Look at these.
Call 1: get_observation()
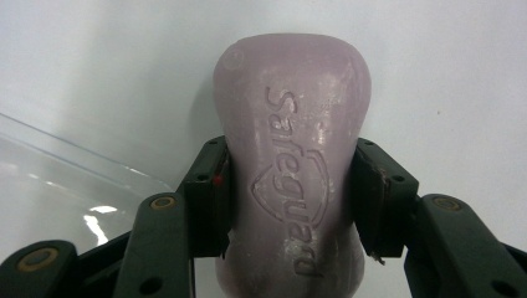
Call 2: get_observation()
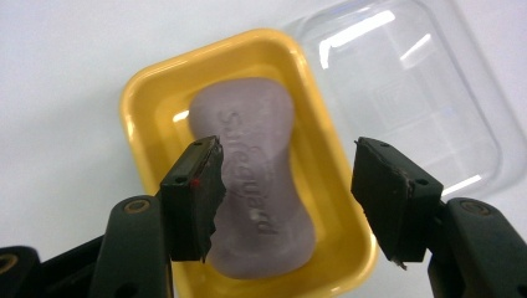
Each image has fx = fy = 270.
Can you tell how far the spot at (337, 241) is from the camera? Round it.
About 14 centimetres
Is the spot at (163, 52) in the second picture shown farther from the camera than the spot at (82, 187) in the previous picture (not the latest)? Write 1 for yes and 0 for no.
1
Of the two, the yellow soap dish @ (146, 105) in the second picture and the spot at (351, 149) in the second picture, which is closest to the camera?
The yellow soap dish @ (146, 105) in the second picture
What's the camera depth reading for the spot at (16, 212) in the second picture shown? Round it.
About 16 centimetres
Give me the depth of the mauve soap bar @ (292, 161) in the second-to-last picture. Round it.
About 7 centimetres
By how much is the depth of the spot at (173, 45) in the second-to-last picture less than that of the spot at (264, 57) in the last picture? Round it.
2 centimetres
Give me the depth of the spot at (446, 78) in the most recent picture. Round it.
About 16 centimetres
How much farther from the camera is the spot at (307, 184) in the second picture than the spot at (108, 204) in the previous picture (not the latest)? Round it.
3 centimetres
